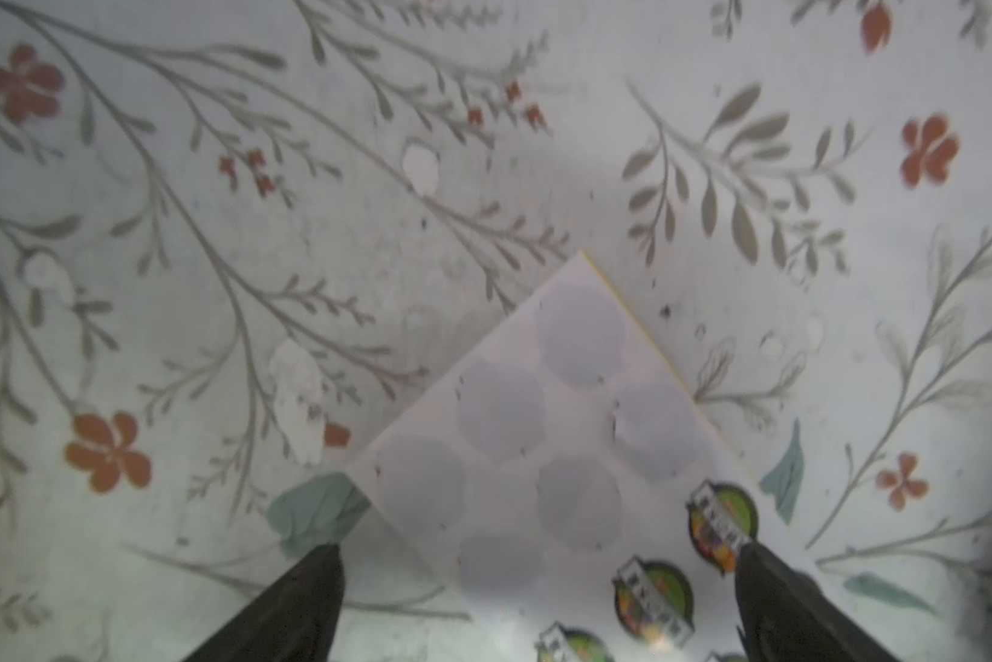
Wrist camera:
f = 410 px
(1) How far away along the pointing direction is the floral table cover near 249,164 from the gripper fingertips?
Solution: 3.3 cm.
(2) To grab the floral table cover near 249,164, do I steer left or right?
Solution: Left.
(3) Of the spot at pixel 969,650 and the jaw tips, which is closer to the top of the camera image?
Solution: The jaw tips.
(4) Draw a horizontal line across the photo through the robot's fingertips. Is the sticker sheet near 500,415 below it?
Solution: No.
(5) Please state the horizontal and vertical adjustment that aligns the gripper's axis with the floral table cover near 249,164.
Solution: Left: 6.6 cm, then up: 7.9 cm.
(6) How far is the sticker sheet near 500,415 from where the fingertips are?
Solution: 3.5 cm.
